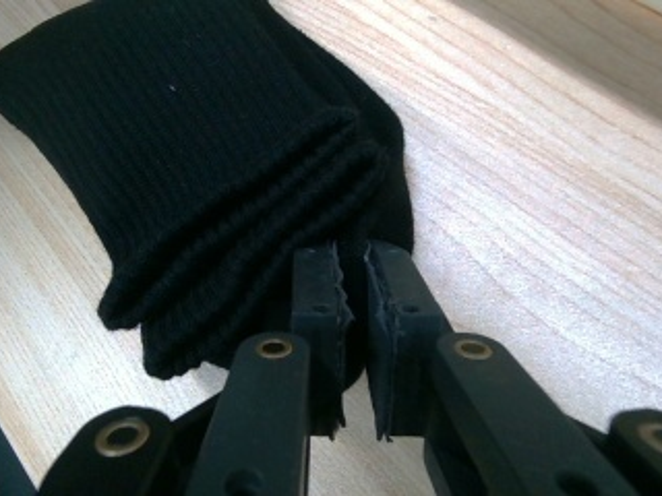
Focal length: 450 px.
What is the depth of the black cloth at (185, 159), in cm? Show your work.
Actual span ≈ 8.1 cm
Edges: (89, 215), (344, 68)
Span in the image = √((344 - 89)² + (215 - 68)²) = 294 px
Depth = focal length × actual span / span in the image = 450 × 8.1 / 294 = 12.4 cm
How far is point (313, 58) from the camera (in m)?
0.127
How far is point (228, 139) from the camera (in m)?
0.117
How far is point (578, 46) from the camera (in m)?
0.121
